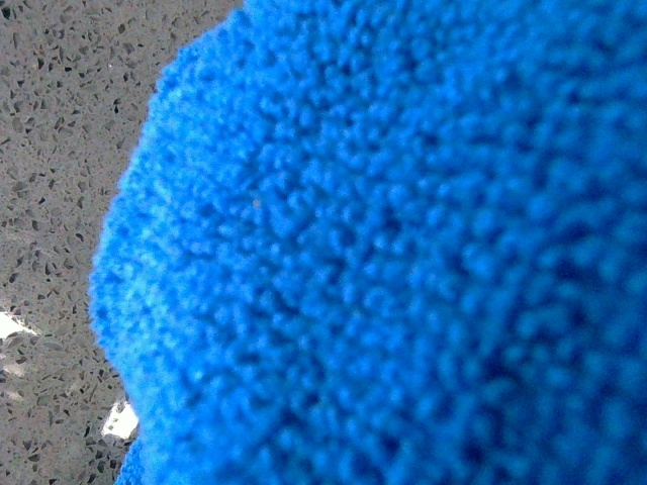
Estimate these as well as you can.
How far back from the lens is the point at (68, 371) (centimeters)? 11.8cm.
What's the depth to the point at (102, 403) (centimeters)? 11.9cm.
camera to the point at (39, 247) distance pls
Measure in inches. 4.6in.
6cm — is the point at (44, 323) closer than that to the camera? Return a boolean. False
